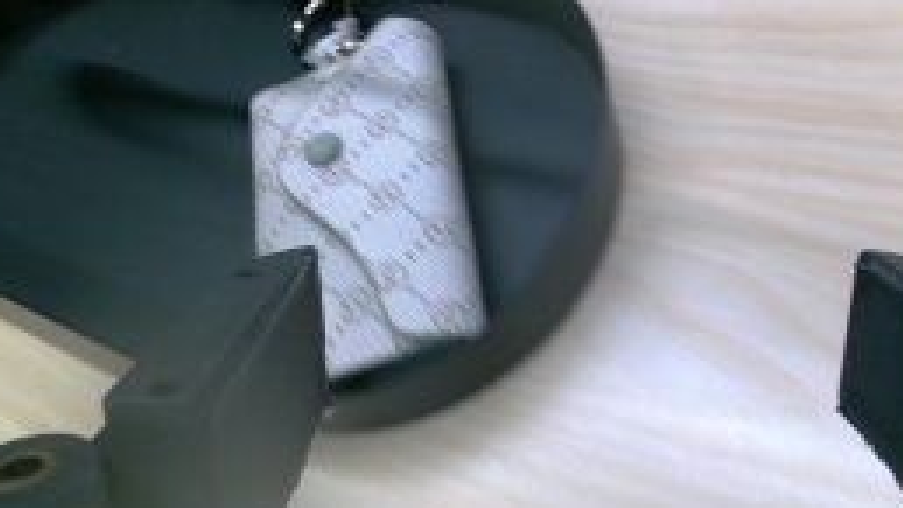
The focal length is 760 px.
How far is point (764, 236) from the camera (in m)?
0.196
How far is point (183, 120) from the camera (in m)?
0.273
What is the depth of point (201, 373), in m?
0.069
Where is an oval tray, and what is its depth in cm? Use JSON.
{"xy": [5, 162], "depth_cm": 29.3}
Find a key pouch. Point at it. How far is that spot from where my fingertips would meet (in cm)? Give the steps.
Where the fingertips would meet: pixel (577, 292), depth ≈ 11.2 cm
Key pouch: pixel (372, 180), depth ≈ 20.3 cm
Ahead = object depth - fingertip depth = 20.3 - 11.2 = 9.1 cm
Right of the fingertips ≈ -4.7 cm
Down from the fingertips ≈ -2.5 cm
Distance = sqrt(ahead^2 + right^2 + down^2) = sqrt(9.1^2 + (-4.7)^2 + (-2.5)^2) = 10.5 cm
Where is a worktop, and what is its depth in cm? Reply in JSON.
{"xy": [862, 57], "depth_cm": 21.2}
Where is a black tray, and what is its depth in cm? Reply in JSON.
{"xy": [572, 268], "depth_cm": 18.9}
